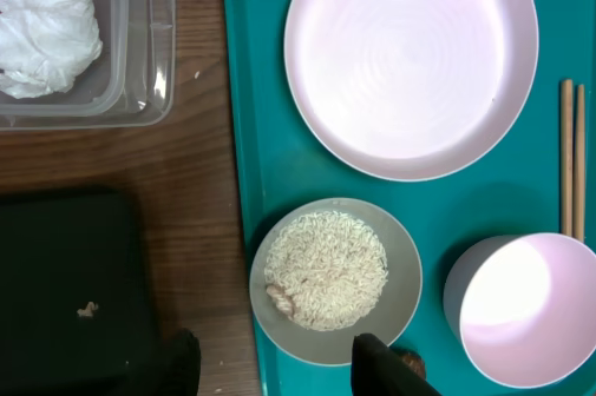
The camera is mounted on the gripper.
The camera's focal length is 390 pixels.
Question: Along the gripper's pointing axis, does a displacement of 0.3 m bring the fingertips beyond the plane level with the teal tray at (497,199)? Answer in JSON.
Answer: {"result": true}

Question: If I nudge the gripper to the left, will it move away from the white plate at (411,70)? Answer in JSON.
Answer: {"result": true}

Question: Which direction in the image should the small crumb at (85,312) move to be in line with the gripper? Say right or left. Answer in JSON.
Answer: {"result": "right"}

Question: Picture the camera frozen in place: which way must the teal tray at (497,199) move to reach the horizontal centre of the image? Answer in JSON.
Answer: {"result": "left"}

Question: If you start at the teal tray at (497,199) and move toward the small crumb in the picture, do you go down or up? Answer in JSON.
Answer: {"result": "down"}

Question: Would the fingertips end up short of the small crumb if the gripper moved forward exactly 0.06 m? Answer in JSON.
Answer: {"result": true}

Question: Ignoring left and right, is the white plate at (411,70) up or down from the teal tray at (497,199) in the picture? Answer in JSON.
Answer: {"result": "up"}

